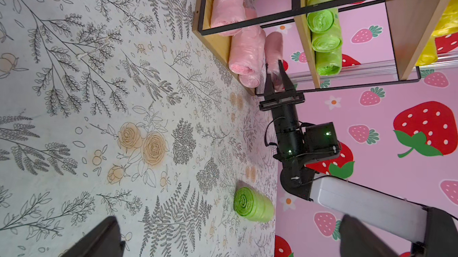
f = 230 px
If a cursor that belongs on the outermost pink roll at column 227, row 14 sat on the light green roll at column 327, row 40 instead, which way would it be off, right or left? right
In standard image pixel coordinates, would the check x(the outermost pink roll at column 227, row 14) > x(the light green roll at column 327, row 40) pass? no
